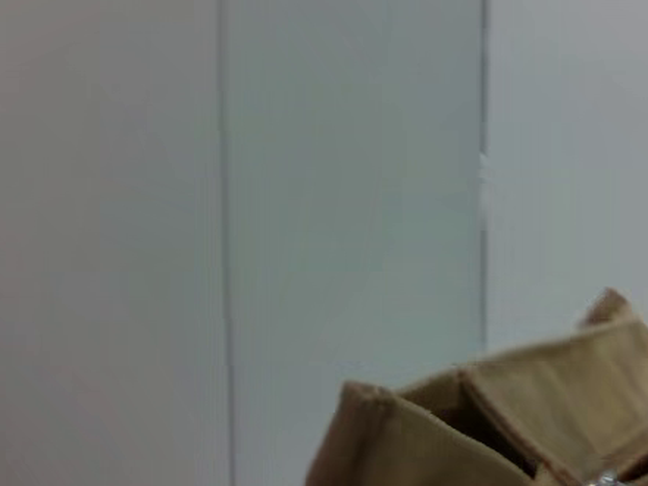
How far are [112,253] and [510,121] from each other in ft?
1.707

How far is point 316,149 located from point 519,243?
0.325 metres

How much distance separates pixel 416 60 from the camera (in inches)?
29.96

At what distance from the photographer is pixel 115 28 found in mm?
471

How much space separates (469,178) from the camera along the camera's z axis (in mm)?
856

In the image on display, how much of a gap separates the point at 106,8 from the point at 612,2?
0.530 metres

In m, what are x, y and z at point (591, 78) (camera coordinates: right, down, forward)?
(0.245, -0.151, 0.844)

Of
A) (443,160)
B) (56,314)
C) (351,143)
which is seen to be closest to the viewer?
(56,314)

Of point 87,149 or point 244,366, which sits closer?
point 87,149

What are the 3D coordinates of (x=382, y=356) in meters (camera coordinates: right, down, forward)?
(0.047, 0.091, 0.724)

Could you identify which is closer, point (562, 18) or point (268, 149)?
point (268, 149)

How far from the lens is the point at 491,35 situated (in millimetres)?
885

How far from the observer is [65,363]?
44.4 cm

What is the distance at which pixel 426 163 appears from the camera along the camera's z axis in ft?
2.564

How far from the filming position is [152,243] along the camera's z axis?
0.495 m

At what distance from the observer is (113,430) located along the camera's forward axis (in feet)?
1.550

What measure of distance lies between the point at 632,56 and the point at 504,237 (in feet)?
0.658

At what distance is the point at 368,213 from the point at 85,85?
0.973 ft

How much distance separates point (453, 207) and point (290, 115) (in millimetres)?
268

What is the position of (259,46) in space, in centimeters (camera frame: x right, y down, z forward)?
(-4.2, -12.7, 57.7)

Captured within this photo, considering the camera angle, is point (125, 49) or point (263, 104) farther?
point (263, 104)

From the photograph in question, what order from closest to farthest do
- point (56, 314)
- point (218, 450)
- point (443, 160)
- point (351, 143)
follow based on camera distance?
point (56, 314), point (218, 450), point (351, 143), point (443, 160)

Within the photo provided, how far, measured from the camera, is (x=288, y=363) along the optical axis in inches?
24.05
